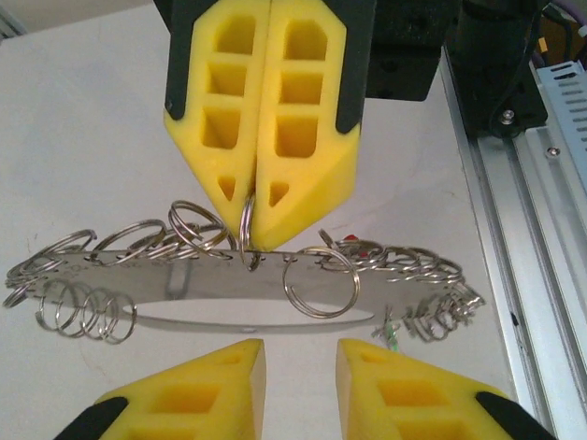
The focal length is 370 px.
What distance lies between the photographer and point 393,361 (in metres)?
0.08

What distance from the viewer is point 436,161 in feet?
1.15

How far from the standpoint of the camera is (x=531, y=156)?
33.0cm

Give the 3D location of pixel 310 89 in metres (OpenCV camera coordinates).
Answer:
(0.004, -0.033, 0.093)

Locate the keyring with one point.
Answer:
[246,225]

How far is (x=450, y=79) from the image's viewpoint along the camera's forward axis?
38.5 cm

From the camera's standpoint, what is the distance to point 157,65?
516 millimetres

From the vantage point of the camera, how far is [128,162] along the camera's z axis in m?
0.45

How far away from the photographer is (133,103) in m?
0.49

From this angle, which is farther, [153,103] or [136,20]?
[136,20]

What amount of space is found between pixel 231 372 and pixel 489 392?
0.157 feet

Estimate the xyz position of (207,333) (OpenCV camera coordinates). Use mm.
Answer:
(-77, 101, 329)

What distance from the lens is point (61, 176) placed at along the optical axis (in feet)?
1.52

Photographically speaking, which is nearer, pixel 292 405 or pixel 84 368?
pixel 292 405

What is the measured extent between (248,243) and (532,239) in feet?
0.96

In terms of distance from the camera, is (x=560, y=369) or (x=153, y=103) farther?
(x=153, y=103)

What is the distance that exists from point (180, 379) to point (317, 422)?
0.799ft

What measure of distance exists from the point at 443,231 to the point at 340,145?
0.857 feet
